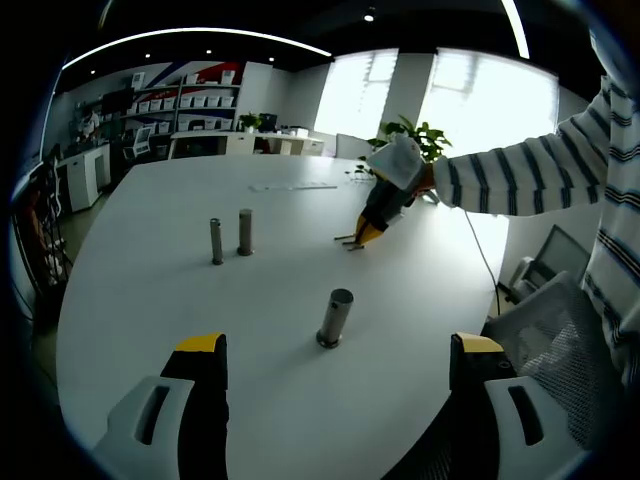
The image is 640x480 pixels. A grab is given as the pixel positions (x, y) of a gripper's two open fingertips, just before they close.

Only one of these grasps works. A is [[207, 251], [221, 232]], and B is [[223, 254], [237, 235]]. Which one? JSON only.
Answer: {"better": "A", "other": "slips"}

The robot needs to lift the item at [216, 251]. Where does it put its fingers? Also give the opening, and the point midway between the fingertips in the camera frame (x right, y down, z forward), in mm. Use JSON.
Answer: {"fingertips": [[204, 242], [228, 240]], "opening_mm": 33, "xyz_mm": [-155, -5, 245]}

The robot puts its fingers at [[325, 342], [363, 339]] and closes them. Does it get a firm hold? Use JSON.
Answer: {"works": false, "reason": "slips"}

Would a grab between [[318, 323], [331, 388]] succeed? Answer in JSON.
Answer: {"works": false, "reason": "finger_hits_object"}

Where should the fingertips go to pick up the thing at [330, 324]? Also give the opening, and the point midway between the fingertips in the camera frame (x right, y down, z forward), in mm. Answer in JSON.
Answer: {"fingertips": [[308, 316], [358, 321]], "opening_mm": 48, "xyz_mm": [-2, 68, 186]}

